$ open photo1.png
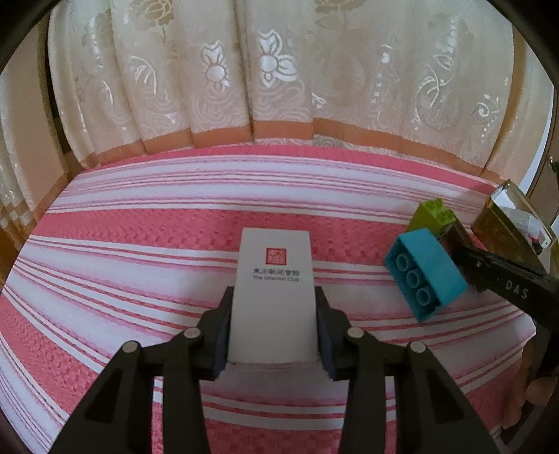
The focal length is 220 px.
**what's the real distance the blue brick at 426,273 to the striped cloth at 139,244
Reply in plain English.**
~0.233 metres

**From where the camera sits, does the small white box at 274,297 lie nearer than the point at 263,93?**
Yes.

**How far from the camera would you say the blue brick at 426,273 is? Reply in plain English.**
Estimated at 0.114 metres.

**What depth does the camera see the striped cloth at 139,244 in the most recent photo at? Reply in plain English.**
About 0.170 metres from the camera.

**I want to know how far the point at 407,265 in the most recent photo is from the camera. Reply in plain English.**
About 0.129 metres.

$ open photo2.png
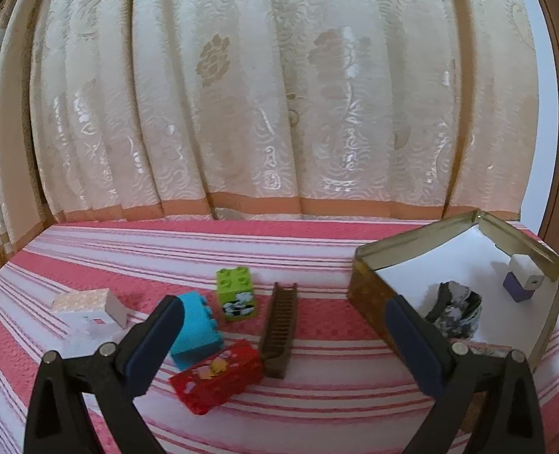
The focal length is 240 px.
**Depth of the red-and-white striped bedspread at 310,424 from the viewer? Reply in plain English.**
The red-and-white striped bedspread at 310,424 sits about 0.119 metres away.

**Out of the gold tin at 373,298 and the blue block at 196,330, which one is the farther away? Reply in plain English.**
My answer is the gold tin.

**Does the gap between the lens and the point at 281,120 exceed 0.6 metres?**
No.

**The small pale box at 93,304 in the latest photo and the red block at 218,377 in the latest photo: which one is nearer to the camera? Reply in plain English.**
It's the red block.

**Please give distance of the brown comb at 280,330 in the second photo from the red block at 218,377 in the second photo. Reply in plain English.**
Somewhere around 0.071 metres.

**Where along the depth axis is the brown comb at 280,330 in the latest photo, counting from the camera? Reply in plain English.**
About 0.185 metres from the camera.

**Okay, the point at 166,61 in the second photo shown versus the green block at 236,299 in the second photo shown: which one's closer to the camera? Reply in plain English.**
The green block at 236,299 in the second photo shown sits closer.

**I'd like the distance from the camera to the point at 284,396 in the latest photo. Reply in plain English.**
About 0.142 metres from the camera.

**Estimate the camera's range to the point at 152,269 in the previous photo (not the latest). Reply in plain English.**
Roughly 0.153 metres from the viewpoint.

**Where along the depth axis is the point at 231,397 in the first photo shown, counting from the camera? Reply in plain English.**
Roughly 0.094 metres from the viewpoint.

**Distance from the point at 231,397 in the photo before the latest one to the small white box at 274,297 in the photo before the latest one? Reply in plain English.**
My estimate is 0.066 metres.

